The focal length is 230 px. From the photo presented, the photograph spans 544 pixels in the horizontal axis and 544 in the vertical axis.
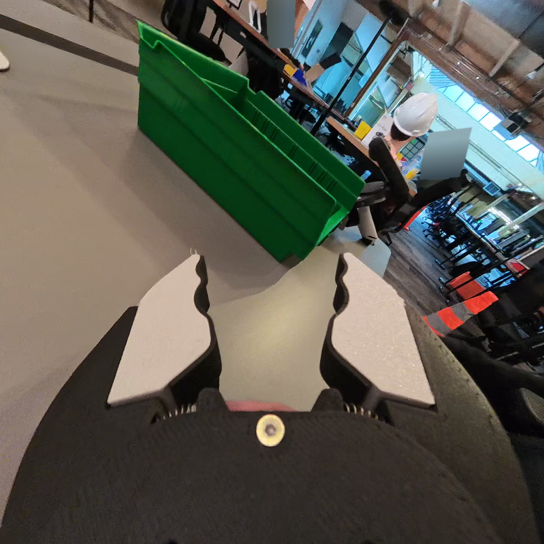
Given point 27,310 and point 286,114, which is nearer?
point 27,310

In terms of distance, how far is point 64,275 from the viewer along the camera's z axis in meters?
0.147

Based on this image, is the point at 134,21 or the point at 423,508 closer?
the point at 423,508

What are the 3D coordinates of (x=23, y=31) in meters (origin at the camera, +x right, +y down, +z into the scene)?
(-0.327, -0.317, 0.300)

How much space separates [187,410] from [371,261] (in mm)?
459

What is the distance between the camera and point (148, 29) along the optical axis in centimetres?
24.2

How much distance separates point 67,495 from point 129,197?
0.760 ft

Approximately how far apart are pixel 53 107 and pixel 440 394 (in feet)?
1.270

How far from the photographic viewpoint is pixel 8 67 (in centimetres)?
23.6

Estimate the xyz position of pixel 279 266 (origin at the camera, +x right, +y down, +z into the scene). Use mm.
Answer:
(9, -7, 281)

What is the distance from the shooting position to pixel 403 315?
0.273ft

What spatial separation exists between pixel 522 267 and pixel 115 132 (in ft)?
13.124

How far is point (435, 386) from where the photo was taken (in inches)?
2.41

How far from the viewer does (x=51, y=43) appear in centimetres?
32.1

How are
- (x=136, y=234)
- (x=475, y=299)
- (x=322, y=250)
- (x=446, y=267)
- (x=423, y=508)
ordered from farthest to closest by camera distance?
(x=446, y=267) → (x=475, y=299) → (x=322, y=250) → (x=136, y=234) → (x=423, y=508)

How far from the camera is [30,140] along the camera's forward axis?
199 mm

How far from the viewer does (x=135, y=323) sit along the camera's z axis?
0.080 m
